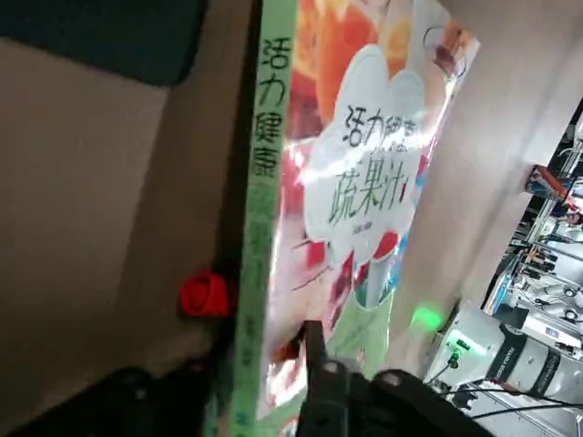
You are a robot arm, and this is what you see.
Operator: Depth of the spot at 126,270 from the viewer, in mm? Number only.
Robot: 113
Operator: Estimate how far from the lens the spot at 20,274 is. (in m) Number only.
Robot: 0.090
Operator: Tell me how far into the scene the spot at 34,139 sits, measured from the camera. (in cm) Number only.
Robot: 8.1
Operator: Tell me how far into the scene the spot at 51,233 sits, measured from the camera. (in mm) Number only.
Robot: 92
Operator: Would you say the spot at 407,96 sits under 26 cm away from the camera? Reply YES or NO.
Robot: YES.
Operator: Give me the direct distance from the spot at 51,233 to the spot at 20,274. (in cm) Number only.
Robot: 1.3
